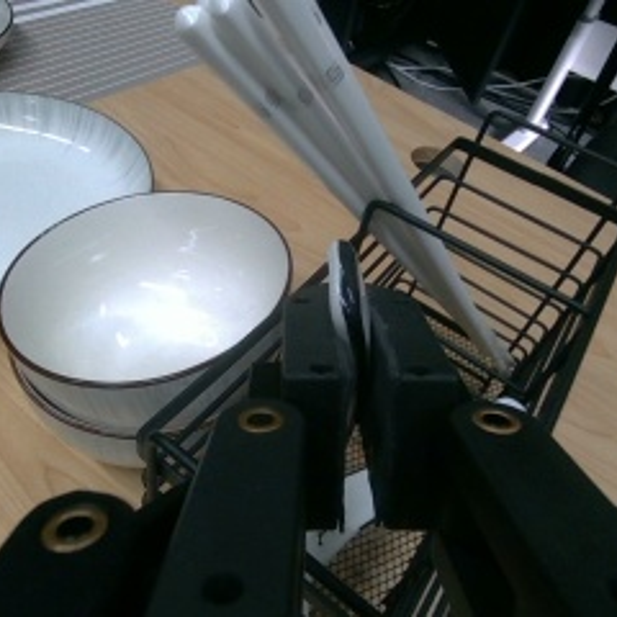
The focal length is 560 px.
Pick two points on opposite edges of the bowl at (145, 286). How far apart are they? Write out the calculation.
Physical size ≈ 11.5 cm
Edges: (28, 384), (240, 205)
Size in pixels = √((240 - 28)² + (384 - 205)²) = 277 px
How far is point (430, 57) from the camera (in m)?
2.134
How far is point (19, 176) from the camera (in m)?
0.367
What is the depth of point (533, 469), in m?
0.061
